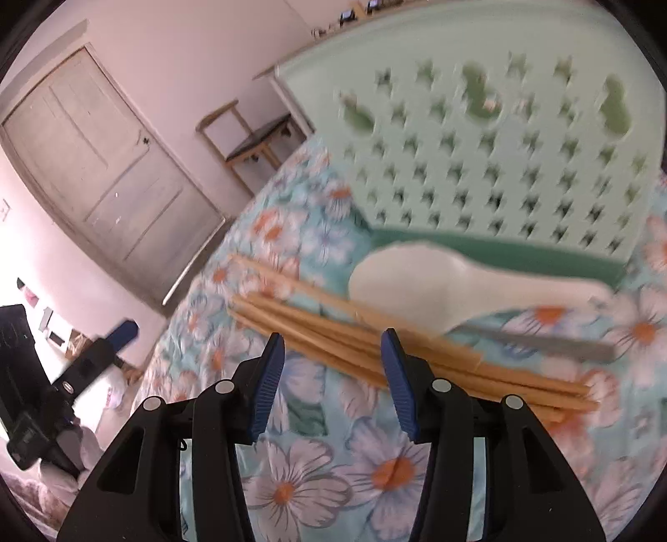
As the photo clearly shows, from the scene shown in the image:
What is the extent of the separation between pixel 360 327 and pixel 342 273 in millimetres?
44

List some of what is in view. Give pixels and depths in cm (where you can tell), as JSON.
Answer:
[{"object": "grey-handled utensil", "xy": [542, 341], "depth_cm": 9.2}, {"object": "wooden chopsticks", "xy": [417, 350]}, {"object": "white spoon", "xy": [438, 279], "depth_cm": 14.4}]

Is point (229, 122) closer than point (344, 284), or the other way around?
point (344, 284)

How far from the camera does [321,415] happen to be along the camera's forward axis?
0.125m

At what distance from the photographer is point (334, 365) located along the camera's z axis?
13.7cm

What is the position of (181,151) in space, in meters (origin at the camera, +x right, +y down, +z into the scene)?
(-0.914, -0.762, 1.257)

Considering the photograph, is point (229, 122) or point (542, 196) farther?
point (229, 122)

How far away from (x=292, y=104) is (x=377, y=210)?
128.0 centimetres

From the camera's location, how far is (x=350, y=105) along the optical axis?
0.106 m

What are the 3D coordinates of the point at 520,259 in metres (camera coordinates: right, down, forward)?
(0.110, -0.010, 0.119)

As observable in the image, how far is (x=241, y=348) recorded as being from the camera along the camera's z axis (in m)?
0.180

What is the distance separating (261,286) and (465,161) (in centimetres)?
17.5

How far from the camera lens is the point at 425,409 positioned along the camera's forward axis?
0.069 m

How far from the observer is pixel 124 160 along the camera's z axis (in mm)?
1111

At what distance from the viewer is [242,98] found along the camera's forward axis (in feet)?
4.591

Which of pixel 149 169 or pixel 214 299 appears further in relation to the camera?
pixel 149 169

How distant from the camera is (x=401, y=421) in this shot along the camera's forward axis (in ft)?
0.249

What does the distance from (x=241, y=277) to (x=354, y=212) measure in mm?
119
